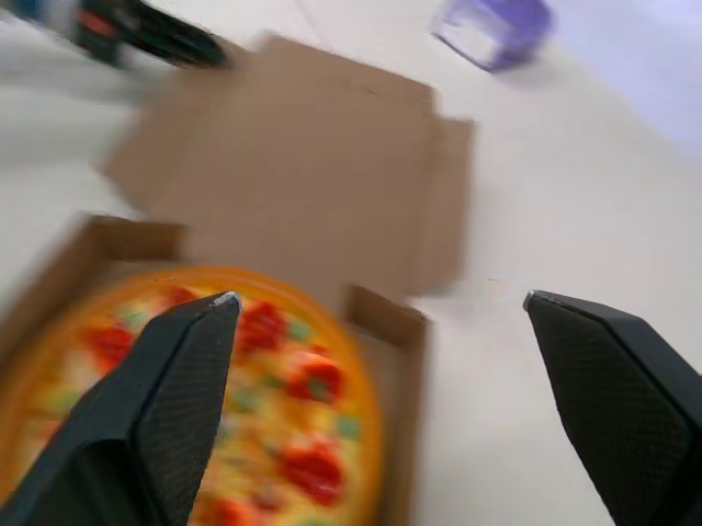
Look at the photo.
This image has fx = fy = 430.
Query: Depth of the surface at (557,310) from the viewer?
(A) 16.4 centimeters
(B) 8.7 centimeters
(C) 30.9 centimeters
Result: B
Query: how far is it the surface at (557,310) to the surface at (339,477)
(A) 14.1 centimeters
(B) 21.7 centimeters
(C) 9.1 centimeters
Result: A
Query: Tell me how far into the scene the surface at (499,46) sits, measured from the camera.
(A) 53.7 centimeters
(B) 33.5 centimeters
(C) 20.9 centimeters
(D) 86.1 centimeters
Result: A
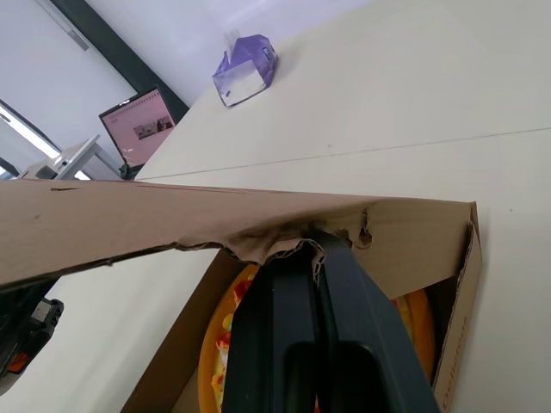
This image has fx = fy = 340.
Query: Depth of the surface at (266,246) from the viewer?
(A) 7.3 centimeters
(B) 26.6 centimeters
(C) 3.8 centimeters
(D) 14.0 centimeters
Result: A
Query: how far is it the surface at (502,218) to the surface at (266,246)
(A) 19.6 centimeters
(B) 34.9 centimeters
Result: A
Query: Tell me how far into the scene the surface at (223,243) sits, measured from the camera.
(A) 4.2 centimeters
(B) 6.8 centimeters
Result: B
